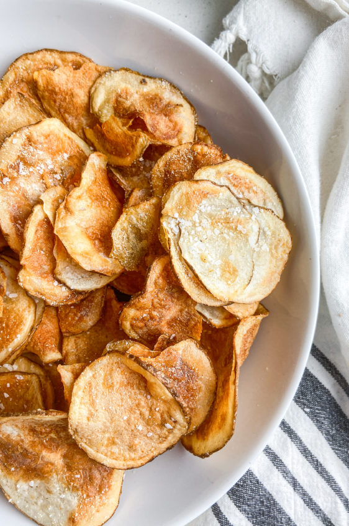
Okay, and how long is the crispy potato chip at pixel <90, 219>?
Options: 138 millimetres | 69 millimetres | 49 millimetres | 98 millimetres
49 millimetres
